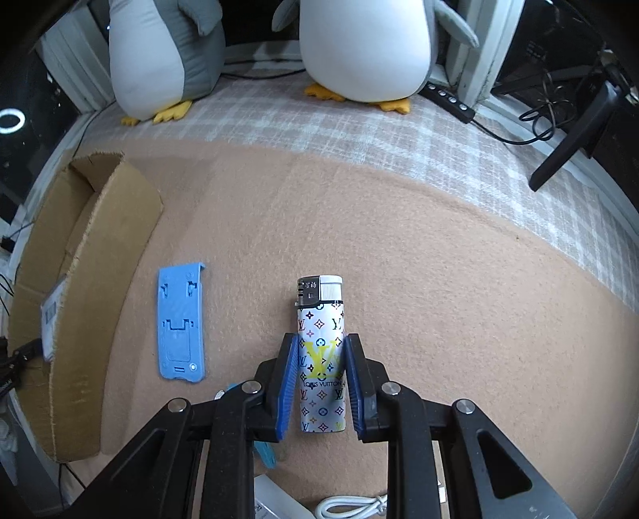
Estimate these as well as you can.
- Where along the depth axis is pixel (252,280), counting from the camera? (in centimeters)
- 15.1 centimeters
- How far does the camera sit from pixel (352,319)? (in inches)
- 5.5 inches
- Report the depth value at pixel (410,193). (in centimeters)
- 16.0 centimeters
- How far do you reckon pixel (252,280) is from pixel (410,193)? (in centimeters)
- 12.3 centimeters
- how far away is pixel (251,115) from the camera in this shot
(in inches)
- 7.9 inches
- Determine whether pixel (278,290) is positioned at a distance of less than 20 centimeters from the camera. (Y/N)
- Y
